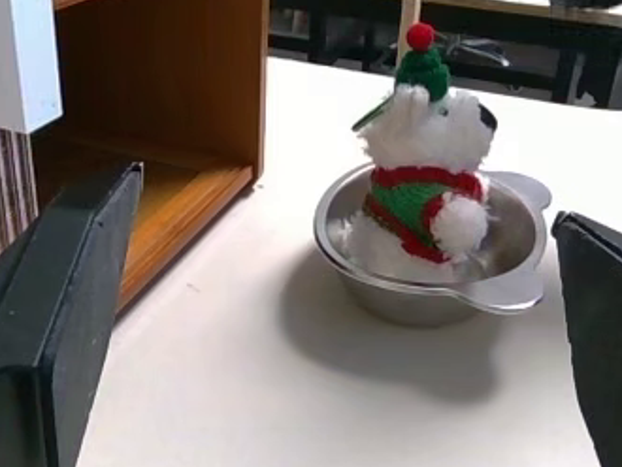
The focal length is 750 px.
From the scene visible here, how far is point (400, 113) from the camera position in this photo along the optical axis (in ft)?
1.197

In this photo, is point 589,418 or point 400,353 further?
point 400,353

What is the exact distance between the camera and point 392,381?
0.356 meters

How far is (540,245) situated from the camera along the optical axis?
0.386 m

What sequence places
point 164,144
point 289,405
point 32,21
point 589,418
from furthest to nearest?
point 164,144 → point 289,405 → point 32,21 → point 589,418

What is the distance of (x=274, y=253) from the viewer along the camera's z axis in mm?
436

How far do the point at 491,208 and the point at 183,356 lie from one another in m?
0.193

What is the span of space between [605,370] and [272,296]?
31.5 cm

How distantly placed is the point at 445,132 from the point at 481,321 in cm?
10.4

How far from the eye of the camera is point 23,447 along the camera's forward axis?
74 mm

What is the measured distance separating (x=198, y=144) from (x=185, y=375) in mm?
181

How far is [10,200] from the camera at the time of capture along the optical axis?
26.1 centimetres

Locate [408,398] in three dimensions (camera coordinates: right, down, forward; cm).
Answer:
(4.4, 7.4, 34.7)

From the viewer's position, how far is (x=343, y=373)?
14.13 inches

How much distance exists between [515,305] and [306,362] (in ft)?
0.335

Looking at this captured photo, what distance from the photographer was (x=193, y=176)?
460 mm

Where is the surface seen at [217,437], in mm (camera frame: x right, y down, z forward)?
(-39, 85, 319)

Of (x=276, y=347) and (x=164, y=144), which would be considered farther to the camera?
(x=164, y=144)

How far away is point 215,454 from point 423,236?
145 millimetres

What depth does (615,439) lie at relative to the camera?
0.092m

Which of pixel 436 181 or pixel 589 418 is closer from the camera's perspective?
pixel 589 418

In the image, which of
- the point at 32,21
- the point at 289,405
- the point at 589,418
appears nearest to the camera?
the point at 589,418

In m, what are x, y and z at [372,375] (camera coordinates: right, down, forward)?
(0.029, 0.067, 0.359)
